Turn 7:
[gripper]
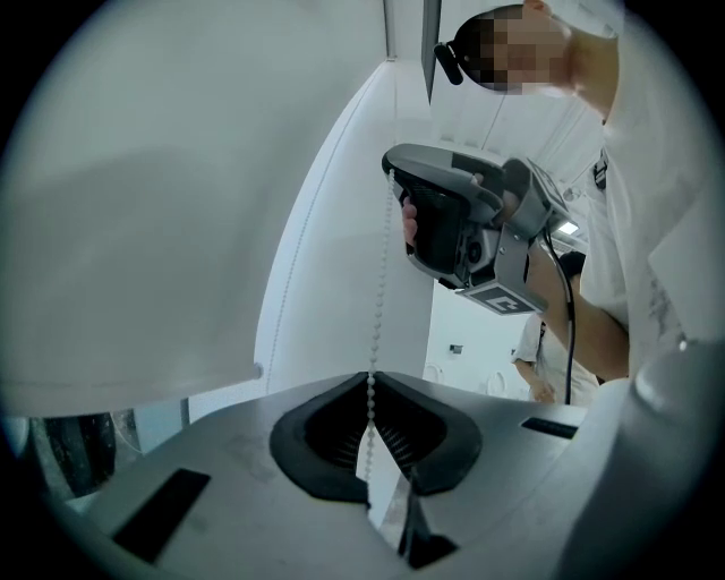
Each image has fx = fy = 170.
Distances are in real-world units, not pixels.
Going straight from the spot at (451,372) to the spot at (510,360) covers three feet.
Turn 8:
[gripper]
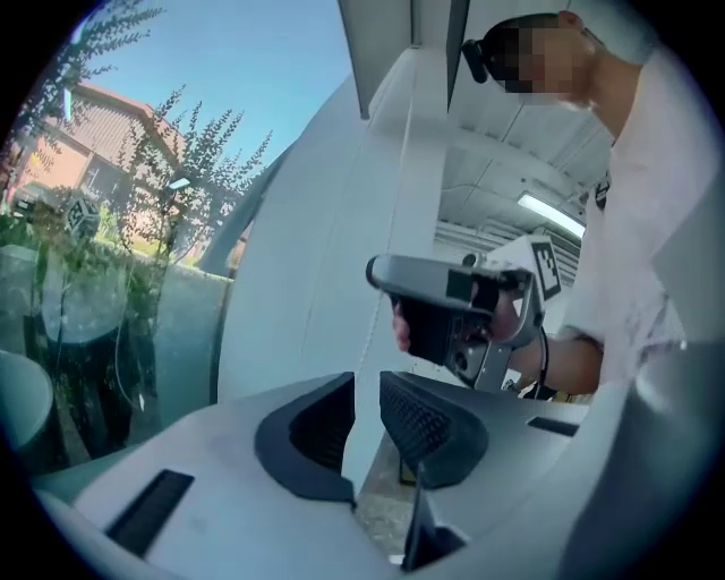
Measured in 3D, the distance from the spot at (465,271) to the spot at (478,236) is eight feet.
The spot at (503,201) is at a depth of five feet.
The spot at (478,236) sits seven feet from the camera.
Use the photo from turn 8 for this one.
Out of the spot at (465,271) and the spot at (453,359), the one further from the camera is the spot at (453,359).
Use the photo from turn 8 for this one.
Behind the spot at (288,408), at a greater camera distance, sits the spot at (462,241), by eight feet.
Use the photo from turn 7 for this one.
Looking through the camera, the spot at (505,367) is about seven feet away.
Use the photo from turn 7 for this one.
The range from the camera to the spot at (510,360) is seven feet.
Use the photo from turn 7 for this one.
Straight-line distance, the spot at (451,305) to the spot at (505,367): four feet.
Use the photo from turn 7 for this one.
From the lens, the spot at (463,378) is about seven feet away.
